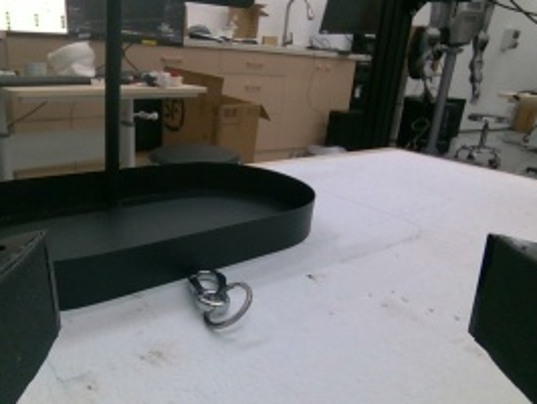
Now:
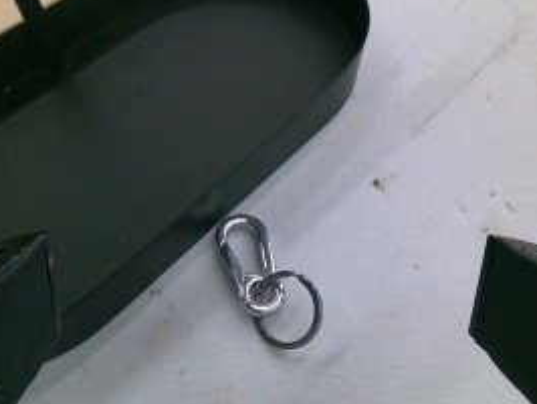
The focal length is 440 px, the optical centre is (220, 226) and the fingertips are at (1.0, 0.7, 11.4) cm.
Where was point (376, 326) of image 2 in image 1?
[294, 334]
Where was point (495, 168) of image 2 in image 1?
[396, 282]
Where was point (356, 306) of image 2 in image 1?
[281, 323]
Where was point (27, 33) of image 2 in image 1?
[104, 180]
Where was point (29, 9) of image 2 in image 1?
[110, 166]
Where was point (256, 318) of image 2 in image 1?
[205, 313]
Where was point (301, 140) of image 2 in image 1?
[262, 247]
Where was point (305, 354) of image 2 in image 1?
[236, 338]
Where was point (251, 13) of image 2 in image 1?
[245, 204]
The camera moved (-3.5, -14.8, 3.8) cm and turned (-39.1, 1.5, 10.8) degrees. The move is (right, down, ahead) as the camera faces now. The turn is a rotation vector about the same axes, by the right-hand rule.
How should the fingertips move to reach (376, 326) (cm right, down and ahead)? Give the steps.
In image 1: (294, 334)
Lens distortion: small
With the camera's turn undone = (294, 334) rotated by (39.1, -1.5, -10.8) degrees = (277, 3)
Shift in y = 3 − 326 = -323 px
Pixels from centre = 3 − 226 = -223 px
Depth = (focal length × move down − pixels from centre × move ahead) ÷ shift = (440 × (-14.8) − (-223) × 3.8) ÷ (-323) = (-6512 − (-847.4)) ÷ (-323) = -5664.6 ÷ (-323) = 17.5 cm
Right of the camera = (x − centre x) × depth ÷ focal length = (376 − 220) × 17.5 ÷ 440 = 6.2 cm
Down from the camera = (y − centre y) × depth ÷ focal length = (326 − 226) × 17.5 ÷ 440 = 4.0 cm
Offset = (right, down, depth) − fingertips = (6.2, 4.0, 17.5) − (1.0, 0.7, 11.4) = (5.2, 3.3, 6.1) cm
Between the fingers? no
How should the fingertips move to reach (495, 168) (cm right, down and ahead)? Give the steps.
In image 1: (396, 282)
Lens distortion: small
With the camera's turn undone = (396, 282) rotated by (39.1, -1.5, -10.8) degrees = (392, -88)
Shift in y = -88 − 168 = -256 px
Pixels from centre = -88 − 226 = -314 px
Depth = (focal length × move down − pixels from centre × move ahead) ÷ shift = (440 × (-14.8) − (-314) × 3.8) ÷ (-256) = (-6512 − (-1193.2)) ÷ (-256) = -5318.8 ÷ (-256) = 20.8 cm
Right of the camera = (x − centre x) × depth ÷ focal length = (495 − 220) × 20.8 ÷ 440 = 13.0 cm
Down from the camera = (y − centre y) × depth ÷ focal length = (168 − 226) × 20.8 ÷ 440 = -2.7 cm
Offset = (right, down, depth) − fingertips = (13.0, -2.7, 20.8) − (1.0, 0.7, 11.4) = (12.0, -3.4, 9.4) cm
Between the fingers? no
